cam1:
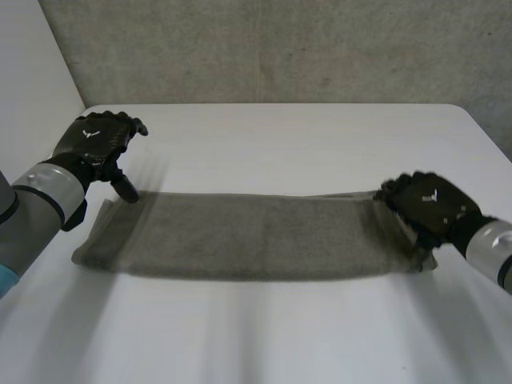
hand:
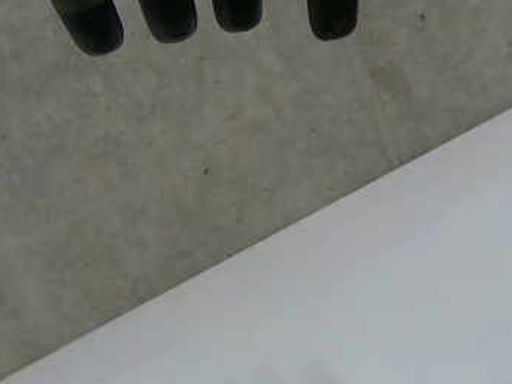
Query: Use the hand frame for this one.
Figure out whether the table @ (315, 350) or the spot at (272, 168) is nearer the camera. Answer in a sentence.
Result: The spot at (272, 168) and the table @ (315, 350) differ in depth, and the closer of them is the table @ (315, 350).
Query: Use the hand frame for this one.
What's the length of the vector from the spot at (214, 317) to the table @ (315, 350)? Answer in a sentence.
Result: The segment joining the spot at (214, 317) and the table @ (315, 350) has a length of 15.3 cm.
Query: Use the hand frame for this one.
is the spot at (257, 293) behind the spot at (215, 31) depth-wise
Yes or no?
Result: No.
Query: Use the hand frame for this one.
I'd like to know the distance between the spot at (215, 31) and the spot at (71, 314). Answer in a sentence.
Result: The straight-line distance between the spot at (215, 31) and the spot at (71, 314) is 34.0 cm.
